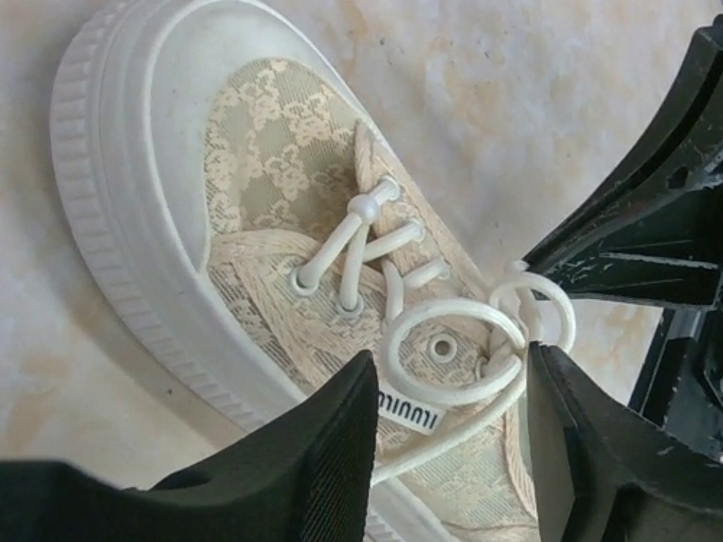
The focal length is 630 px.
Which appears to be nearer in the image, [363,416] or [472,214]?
[363,416]

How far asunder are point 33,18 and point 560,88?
0.904 feet

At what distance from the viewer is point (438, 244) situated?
0.712ft

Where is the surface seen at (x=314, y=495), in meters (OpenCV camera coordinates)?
(-0.005, 0.026, 0.074)

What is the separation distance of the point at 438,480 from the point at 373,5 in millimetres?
206

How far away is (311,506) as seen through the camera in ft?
0.237

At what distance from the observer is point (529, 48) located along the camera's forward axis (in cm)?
35.4

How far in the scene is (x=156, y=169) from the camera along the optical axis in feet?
0.555

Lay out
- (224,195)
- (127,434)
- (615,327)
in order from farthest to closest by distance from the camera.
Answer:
(615,327) → (127,434) → (224,195)

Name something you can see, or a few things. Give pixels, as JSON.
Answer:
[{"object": "laces", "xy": [451, 311]}]

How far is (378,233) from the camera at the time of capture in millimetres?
202

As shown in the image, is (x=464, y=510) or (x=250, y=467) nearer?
(x=250, y=467)

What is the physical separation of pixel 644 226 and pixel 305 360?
141 millimetres

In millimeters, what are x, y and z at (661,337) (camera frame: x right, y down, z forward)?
(214, 48, 419)

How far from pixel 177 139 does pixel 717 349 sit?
431 mm

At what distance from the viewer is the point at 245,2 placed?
0.186m

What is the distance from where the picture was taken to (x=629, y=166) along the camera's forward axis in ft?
0.775

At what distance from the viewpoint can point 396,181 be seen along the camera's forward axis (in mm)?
215
